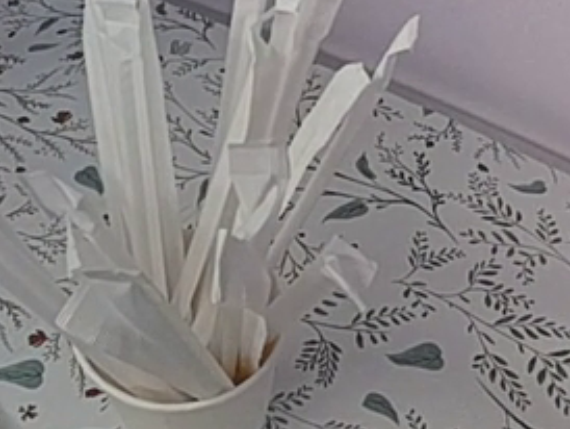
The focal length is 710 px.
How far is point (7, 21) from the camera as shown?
0.643 m

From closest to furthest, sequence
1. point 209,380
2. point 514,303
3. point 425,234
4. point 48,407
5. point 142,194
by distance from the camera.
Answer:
point 209,380
point 142,194
point 48,407
point 514,303
point 425,234

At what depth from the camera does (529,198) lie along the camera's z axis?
47.5 cm

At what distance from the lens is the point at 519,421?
0.359 meters

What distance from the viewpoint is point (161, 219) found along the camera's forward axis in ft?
0.897

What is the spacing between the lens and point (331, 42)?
603mm

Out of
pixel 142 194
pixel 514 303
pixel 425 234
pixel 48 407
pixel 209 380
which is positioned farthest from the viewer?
pixel 425 234

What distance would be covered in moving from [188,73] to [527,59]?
0.271 meters

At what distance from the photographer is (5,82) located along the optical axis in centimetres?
57.3

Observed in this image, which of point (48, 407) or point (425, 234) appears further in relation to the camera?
point (425, 234)

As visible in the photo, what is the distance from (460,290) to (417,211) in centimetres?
6.8

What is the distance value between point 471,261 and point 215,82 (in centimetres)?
25.7

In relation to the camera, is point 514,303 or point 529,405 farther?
point 514,303

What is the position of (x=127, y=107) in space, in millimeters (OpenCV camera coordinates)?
(-59, -40, 260)

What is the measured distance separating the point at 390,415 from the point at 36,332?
0.685 ft

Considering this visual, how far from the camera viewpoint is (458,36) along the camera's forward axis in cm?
52.4

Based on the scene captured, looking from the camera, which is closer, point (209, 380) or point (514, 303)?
point (209, 380)

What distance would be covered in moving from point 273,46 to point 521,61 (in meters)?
0.332

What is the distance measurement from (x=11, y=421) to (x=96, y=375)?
13.5 centimetres

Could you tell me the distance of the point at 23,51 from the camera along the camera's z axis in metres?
0.607

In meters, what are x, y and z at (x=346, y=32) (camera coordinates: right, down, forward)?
(0.053, -0.154, 0.588)

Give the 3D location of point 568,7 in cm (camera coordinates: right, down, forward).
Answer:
(19.8, -14.1, 45.0)

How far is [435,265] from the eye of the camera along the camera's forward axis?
0.435 meters
